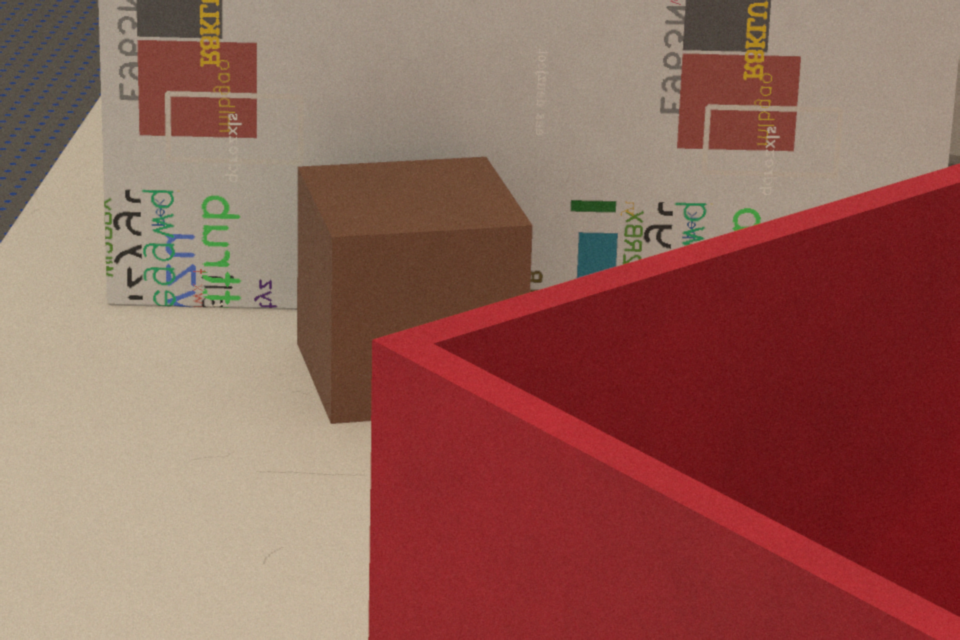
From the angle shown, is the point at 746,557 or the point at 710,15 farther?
the point at 710,15

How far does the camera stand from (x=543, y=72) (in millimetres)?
631

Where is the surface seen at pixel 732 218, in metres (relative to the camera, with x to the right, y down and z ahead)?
(0.059, -0.024, 0.646)

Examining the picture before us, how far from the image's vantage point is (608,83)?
63.2 centimetres

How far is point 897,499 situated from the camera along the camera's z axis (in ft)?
1.361

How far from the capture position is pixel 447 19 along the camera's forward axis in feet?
2.055

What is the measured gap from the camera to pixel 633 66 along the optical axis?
2.070 ft

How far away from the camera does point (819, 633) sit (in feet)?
0.955

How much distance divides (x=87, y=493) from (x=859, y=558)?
20.4 centimetres

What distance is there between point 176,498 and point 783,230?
21.6 centimetres

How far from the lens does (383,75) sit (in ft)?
2.072

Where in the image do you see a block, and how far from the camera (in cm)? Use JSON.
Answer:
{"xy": [397, 260], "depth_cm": 58.7}

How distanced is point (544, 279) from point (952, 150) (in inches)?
6.22

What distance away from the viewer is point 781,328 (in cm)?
38.4

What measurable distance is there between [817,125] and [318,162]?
0.377 feet

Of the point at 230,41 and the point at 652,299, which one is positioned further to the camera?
the point at 230,41

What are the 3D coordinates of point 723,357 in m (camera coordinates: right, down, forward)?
(0.033, 0.005, 0.378)

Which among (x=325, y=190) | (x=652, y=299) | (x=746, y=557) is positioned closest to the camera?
(x=746, y=557)
